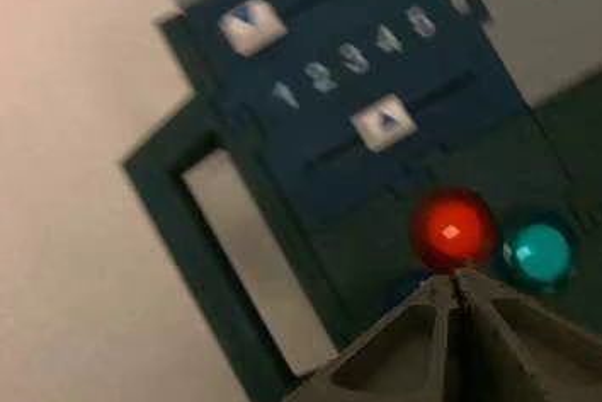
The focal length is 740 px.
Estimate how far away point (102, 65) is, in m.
0.367
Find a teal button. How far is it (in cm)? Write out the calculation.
Position in the image: (539, 251)
Opposite edges: (515, 229), (564, 279)
Size in pixels = √((564 − 515)² + (279 − 229)²) = 70 px
Actual size ≈ 2.6 cm
Distance from the camera = focal length × actual size ÷ size in pixels = 740 × 2.6 ÷ 70 = 27.5 cm
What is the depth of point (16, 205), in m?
0.359
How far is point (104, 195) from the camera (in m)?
0.362
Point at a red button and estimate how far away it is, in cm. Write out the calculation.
Position in the image: (453, 227)
Opposite edges: (416, 240), (493, 217)
Size in pixels = √((493 − 416)² + (240 − 217)²) = 80 px
Actual size ≈ 3.0 cm
Distance from the camera = focal length × actual size ÷ size in pixels = 740 × 3.0 ÷ 80 = 27.8 cm
